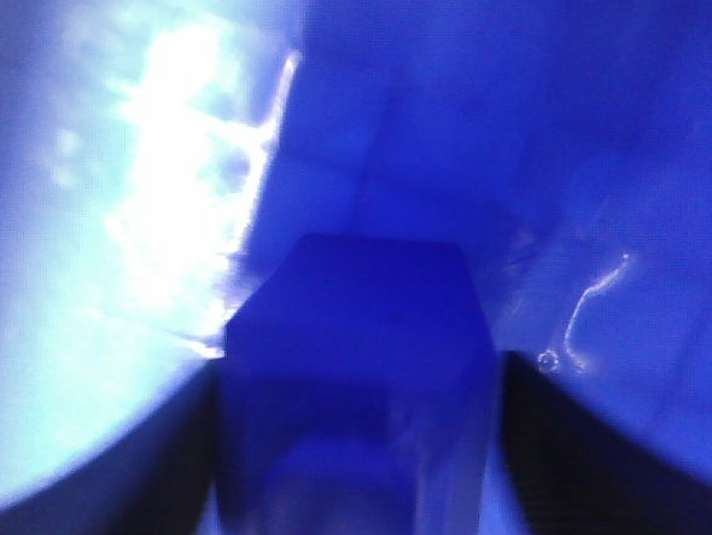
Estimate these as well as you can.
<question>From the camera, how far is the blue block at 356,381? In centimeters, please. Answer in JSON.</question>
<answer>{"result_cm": 8.3}</answer>
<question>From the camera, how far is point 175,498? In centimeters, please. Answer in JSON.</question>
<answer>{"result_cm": 8.5}</answer>
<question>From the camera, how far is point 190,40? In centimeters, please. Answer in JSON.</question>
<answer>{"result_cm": 15.7}</answer>
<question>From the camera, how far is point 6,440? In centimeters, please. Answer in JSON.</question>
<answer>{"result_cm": 19.6}</answer>
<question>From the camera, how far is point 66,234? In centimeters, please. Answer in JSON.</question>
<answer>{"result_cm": 17.8}</answer>
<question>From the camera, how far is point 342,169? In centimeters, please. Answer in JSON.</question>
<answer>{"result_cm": 16.1}</answer>
